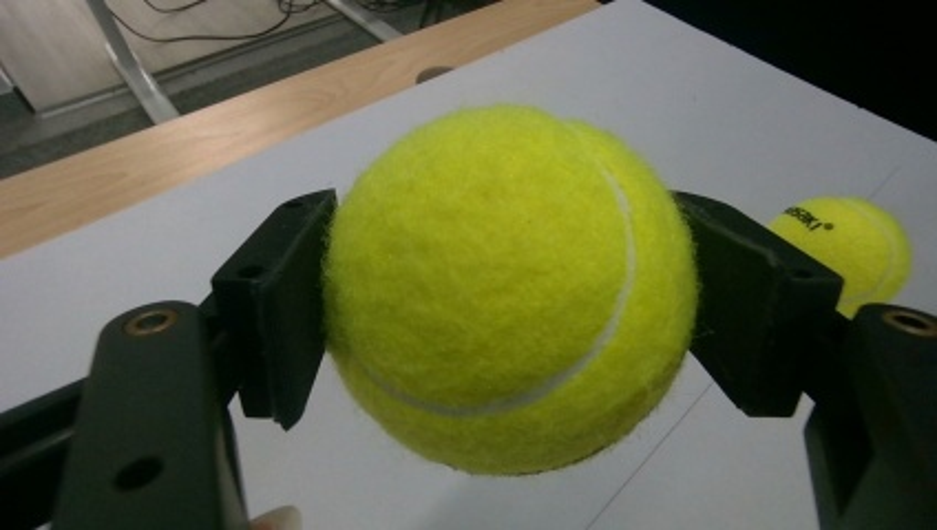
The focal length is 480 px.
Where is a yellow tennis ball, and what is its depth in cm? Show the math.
Pixel: (840, 228)
Edges: (813, 198), (891, 294)
Size in pixels = sqrt((891 - 813)^2 + (294 - 198)^2) = 124 px
Actual size ≈ 5.9 cm
Distance from the camera = focal length * actual size / size in pixels = 480 * 5.9 / 124 = 22.8 cm
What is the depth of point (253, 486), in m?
0.20
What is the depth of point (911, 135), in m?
0.40
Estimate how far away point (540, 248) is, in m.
0.07
